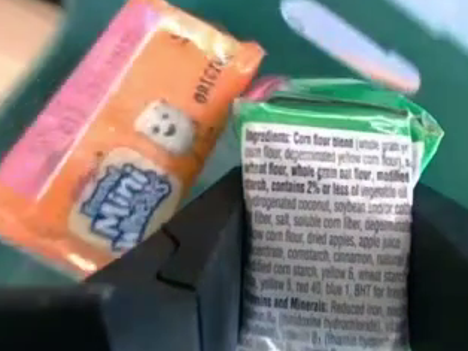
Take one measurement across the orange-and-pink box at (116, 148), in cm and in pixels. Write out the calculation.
Actual span ~ 6.9 cm
Edge pixels: (32, 255), (213, 27)
Apparent span = sqrt((213 - 32)**2 + (255 - 27)**2) = 291 px
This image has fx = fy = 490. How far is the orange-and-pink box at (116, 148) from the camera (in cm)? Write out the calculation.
Depth = focal length * actual span / apparent span = 490 * 6.9 / 291 = 11.6 cm
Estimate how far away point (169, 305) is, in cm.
5.1
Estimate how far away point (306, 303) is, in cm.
8.6
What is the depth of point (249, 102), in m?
0.090
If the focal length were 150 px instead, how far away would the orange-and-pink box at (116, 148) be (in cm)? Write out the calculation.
Depth = focal length * actual span / apparent span = 150 * 6.9 / 291 = 3.6 cm
